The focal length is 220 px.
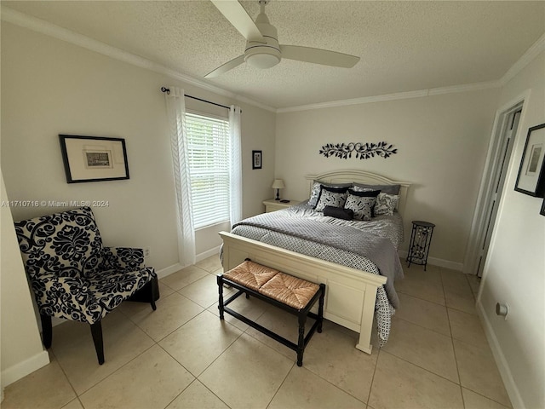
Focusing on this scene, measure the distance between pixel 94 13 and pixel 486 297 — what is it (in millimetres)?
3943

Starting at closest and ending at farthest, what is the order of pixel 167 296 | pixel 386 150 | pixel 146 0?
pixel 146 0, pixel 167 296, pixel 386 150

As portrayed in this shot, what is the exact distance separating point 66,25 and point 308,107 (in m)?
3.13

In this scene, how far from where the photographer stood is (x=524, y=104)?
190cm

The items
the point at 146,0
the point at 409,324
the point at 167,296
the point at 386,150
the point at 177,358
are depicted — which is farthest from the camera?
the point at 386,150

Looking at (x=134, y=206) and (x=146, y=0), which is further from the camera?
(x=134, y=206)

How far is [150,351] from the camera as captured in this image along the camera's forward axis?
1748mm

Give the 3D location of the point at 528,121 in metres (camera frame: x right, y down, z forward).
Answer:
(2.09, -0.68, 1.81)

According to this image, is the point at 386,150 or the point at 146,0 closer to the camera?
the point at 146,0

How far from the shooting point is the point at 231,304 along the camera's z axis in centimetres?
233

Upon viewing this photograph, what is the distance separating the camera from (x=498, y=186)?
8.63 feet

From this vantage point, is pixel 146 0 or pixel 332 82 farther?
pixel 332 82

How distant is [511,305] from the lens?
1.60m

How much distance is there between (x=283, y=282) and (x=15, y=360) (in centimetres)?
191

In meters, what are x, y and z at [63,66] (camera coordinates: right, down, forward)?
(-1.69, -1.12, 1.79)

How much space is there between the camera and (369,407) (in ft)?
4.51

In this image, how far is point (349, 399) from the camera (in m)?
1.42

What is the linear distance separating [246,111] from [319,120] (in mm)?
1263

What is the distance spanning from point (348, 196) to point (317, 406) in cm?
230

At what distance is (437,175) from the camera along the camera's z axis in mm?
3049

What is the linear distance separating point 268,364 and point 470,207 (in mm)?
3127

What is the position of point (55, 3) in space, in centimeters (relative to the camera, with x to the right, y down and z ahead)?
(-141, -131, 145)

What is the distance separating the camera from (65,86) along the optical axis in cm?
183
